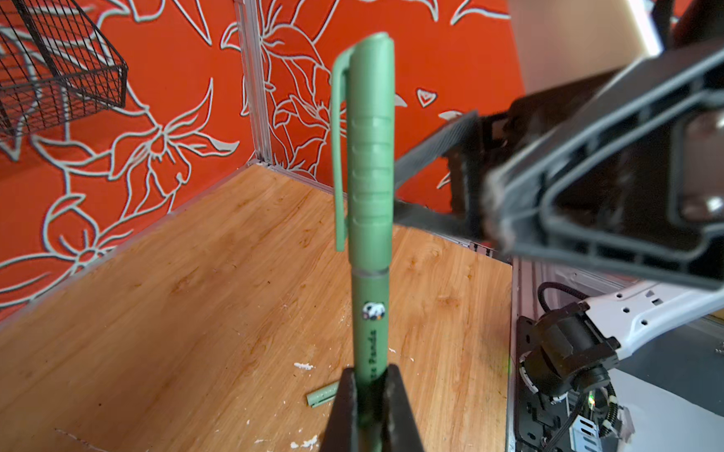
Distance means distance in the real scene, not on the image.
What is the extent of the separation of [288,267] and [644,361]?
0.657 metres

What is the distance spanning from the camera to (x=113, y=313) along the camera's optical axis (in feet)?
1.463

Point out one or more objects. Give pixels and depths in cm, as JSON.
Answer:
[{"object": "dark green pen", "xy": [370, 327], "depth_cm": 8.4}]

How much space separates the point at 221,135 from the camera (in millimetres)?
698

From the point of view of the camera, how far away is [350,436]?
0.067 m

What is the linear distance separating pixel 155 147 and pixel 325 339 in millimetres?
492

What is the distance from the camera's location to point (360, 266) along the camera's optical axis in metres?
0.080

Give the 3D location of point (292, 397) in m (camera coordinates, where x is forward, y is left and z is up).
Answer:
(0.390, 0.096, -0.222)

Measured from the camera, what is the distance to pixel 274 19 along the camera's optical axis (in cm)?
62.6

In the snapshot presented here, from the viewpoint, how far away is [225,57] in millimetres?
635

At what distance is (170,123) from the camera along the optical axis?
0.575 meters

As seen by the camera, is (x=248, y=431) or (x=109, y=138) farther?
(x=109, y=138)

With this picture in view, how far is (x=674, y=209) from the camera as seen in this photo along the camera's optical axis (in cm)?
7.9

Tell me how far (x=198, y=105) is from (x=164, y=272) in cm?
34.6

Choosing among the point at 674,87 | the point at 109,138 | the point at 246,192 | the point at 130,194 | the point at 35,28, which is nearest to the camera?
the point at 674,87

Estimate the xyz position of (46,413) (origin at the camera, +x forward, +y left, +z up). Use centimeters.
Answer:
(35.1, 38.7, -21.6)

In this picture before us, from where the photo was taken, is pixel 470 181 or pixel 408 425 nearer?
pixel 408 425

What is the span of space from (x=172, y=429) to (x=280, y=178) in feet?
1.751
